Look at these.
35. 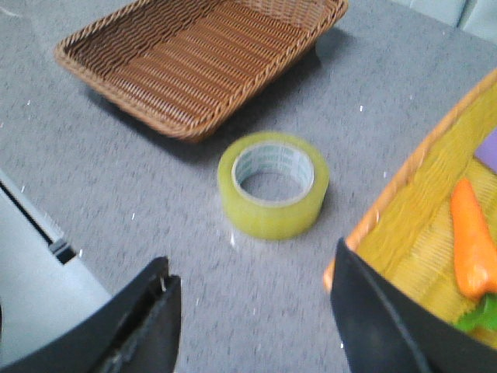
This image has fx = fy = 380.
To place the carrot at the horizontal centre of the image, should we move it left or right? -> left
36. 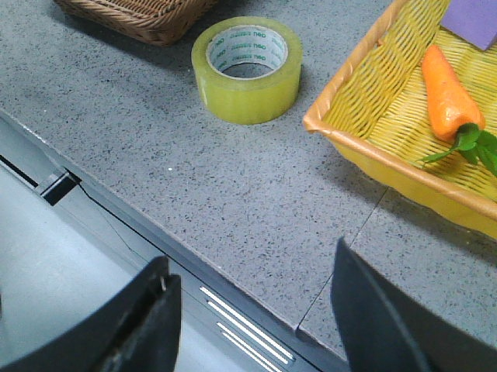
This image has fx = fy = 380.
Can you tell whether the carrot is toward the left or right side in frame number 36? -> right
